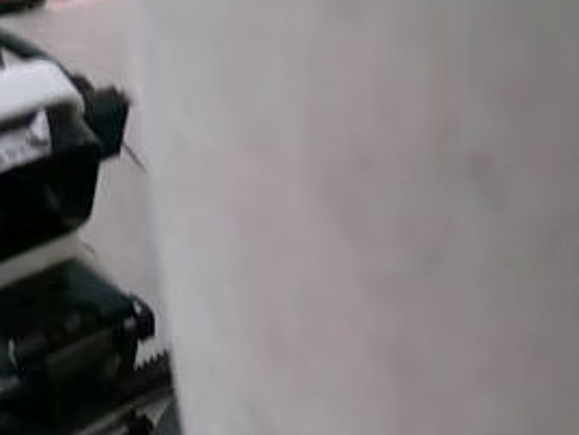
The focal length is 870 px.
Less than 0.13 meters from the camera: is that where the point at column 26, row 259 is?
No
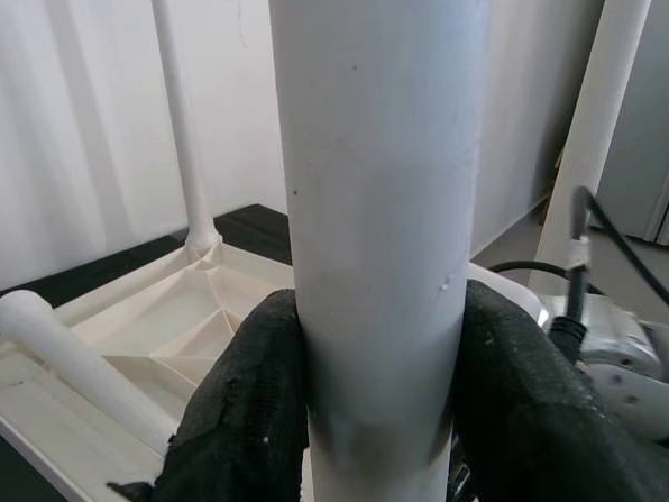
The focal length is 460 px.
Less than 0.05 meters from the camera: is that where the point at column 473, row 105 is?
No
